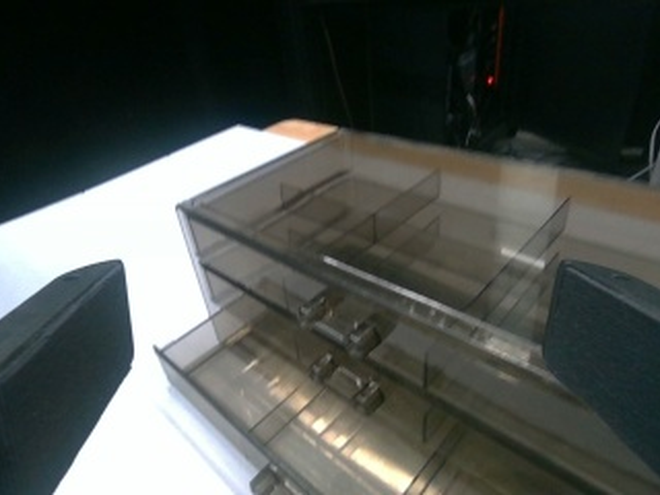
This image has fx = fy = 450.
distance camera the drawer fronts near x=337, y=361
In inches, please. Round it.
Around 8 in
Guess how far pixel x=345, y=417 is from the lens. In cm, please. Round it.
Around 24 cm
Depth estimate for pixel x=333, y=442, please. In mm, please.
Around 225 mm
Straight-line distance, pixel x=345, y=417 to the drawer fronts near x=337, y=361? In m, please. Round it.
Around 0.06 m
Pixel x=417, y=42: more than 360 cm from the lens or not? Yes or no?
No
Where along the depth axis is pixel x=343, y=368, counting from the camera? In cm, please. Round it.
Around 19 cm
